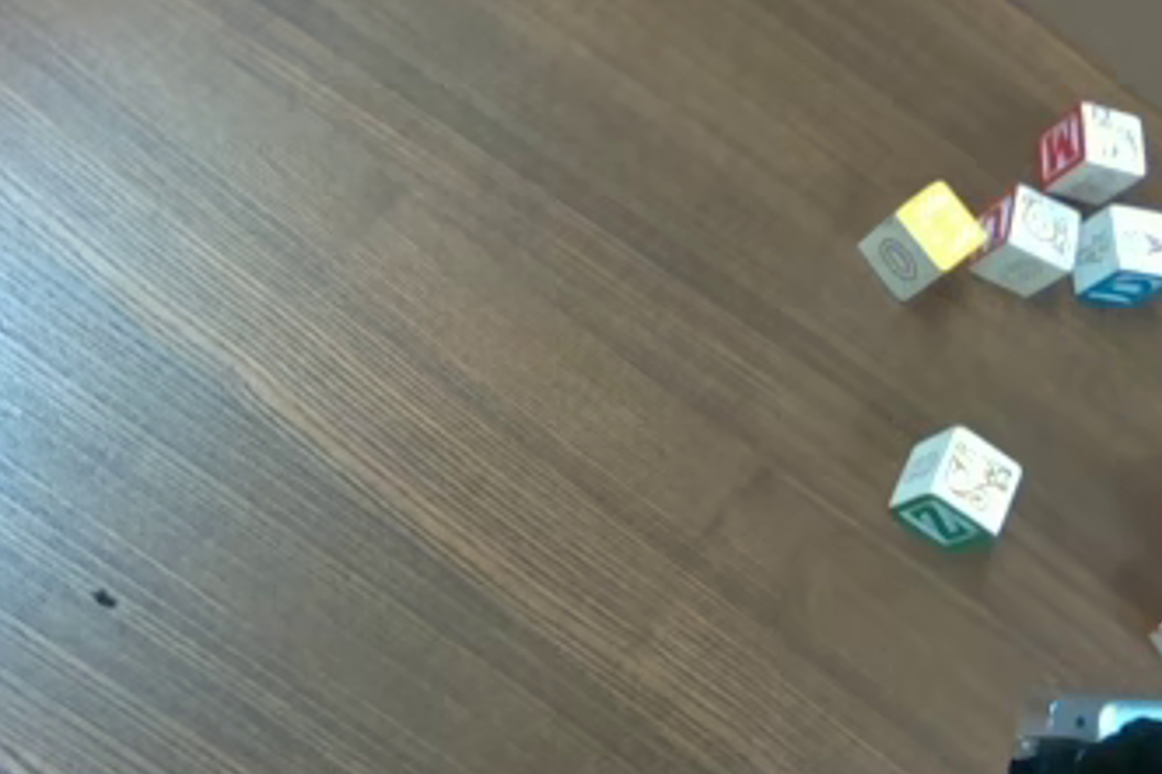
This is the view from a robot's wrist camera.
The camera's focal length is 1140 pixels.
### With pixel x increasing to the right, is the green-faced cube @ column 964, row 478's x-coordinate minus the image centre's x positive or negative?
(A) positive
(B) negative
A

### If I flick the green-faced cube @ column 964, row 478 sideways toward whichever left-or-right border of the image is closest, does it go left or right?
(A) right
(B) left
A

